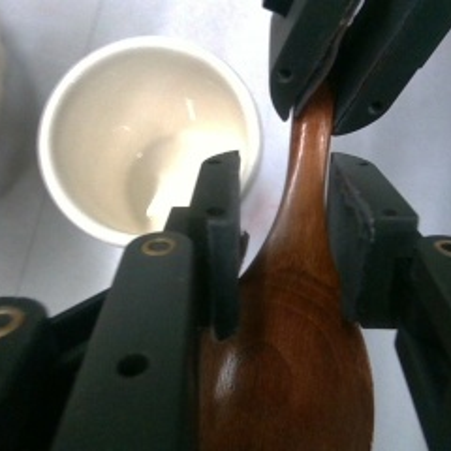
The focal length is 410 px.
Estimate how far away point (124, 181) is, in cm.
14.7
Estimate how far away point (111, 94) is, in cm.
12.9
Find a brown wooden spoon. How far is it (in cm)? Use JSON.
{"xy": [284, 373], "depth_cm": 8.2}
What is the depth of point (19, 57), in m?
0.193
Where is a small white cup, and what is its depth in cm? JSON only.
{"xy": [151, 108], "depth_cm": 13.9}
